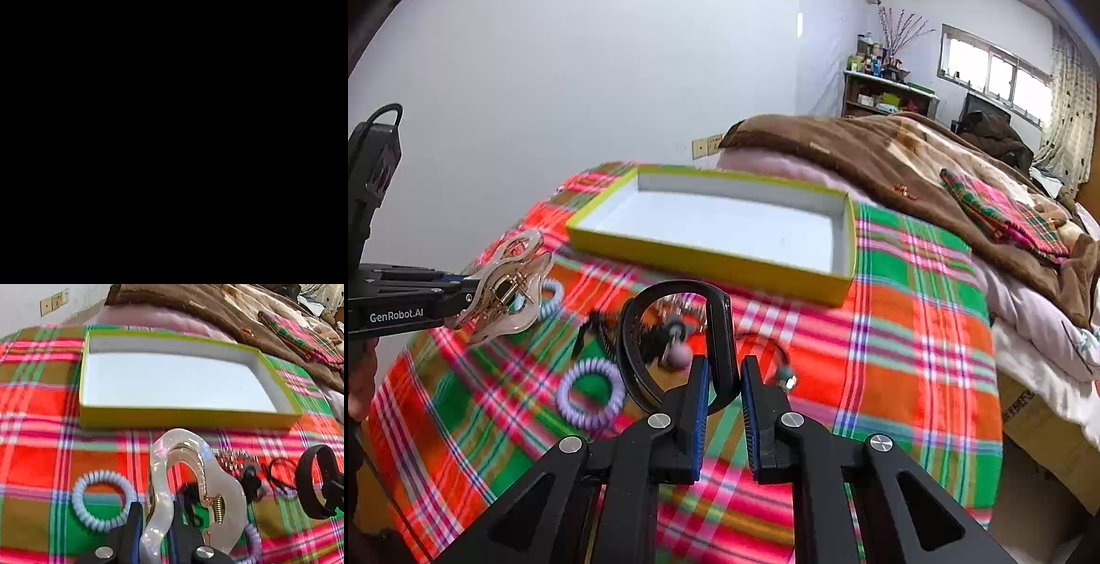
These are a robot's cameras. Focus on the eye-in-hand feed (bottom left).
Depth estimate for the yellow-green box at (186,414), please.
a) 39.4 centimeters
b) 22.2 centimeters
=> b
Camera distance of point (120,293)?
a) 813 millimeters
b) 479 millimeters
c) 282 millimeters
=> b
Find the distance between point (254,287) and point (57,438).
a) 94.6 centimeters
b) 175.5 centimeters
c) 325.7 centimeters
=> b
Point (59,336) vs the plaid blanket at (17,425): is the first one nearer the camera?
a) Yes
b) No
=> b
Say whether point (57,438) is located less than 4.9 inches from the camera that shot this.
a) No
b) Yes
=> a
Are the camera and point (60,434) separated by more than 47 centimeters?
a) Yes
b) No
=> b
